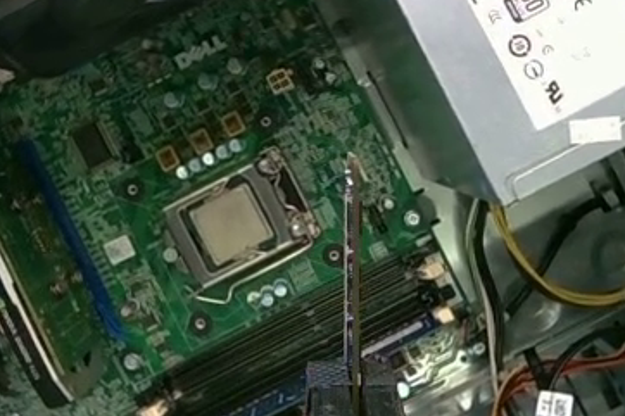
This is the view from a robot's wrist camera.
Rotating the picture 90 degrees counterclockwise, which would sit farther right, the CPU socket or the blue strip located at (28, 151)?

the CPU socket

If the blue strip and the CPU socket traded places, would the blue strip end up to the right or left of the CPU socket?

right

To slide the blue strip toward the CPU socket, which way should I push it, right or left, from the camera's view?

right

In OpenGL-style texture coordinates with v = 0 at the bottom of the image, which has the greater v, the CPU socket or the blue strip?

the blue strip

